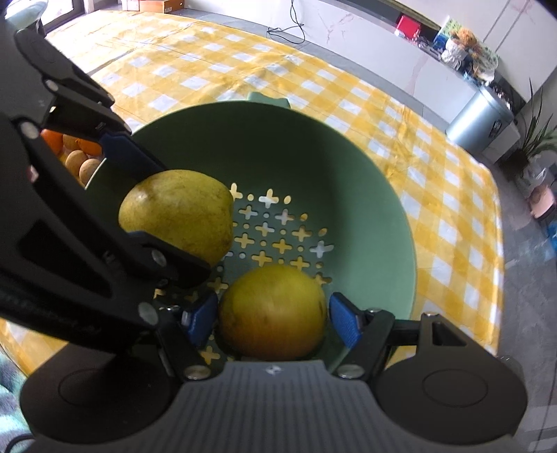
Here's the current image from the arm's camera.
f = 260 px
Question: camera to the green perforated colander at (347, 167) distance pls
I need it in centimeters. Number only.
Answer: 18.3

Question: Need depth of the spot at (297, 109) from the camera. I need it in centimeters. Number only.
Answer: 30.4

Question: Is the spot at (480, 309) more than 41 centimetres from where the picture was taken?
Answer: no

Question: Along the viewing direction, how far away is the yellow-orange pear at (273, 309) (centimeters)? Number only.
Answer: 11.9

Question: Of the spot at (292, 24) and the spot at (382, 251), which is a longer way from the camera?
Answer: spot at (292, 24)

